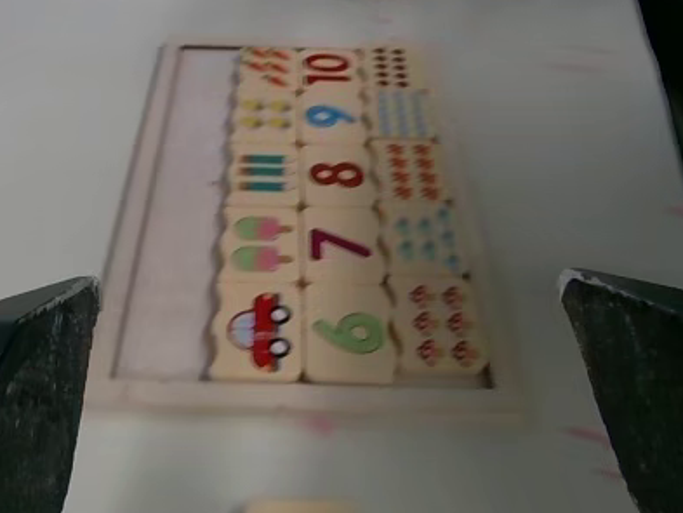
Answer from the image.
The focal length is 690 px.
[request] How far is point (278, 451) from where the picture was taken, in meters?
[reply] 0.189 meters
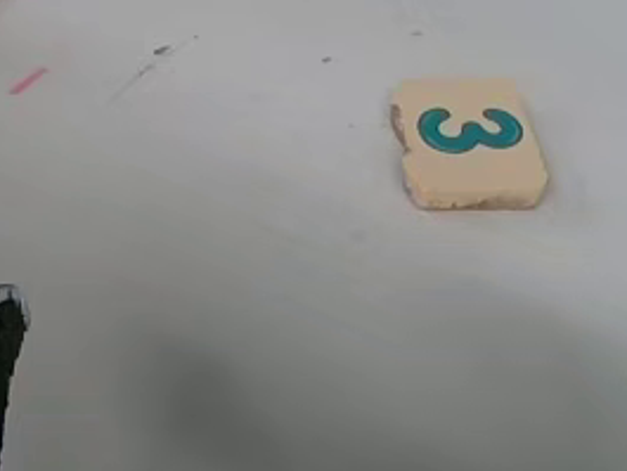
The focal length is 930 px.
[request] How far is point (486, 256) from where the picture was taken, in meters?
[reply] 0.169 meters
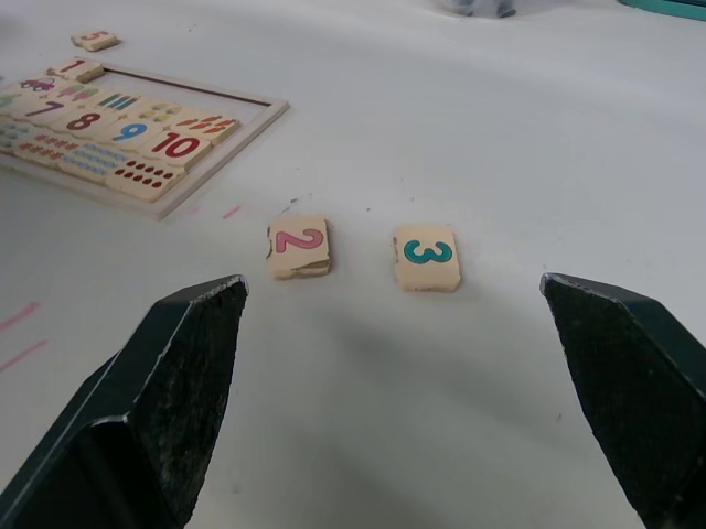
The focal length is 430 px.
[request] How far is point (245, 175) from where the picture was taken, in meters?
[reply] 0.236 meters
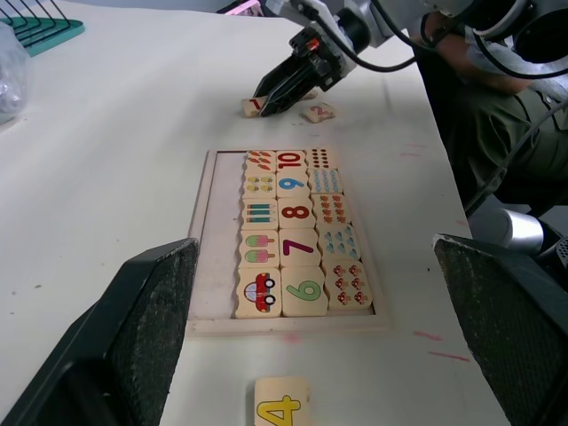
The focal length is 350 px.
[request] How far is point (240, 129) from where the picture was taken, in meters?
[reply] 0.376 meters
